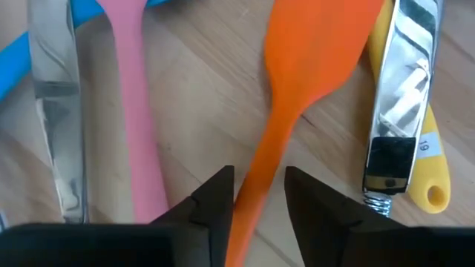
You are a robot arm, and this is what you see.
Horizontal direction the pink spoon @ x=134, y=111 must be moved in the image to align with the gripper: right.
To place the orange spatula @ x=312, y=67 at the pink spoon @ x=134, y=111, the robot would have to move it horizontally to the left in the image.
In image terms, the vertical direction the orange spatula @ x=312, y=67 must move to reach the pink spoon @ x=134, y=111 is down.
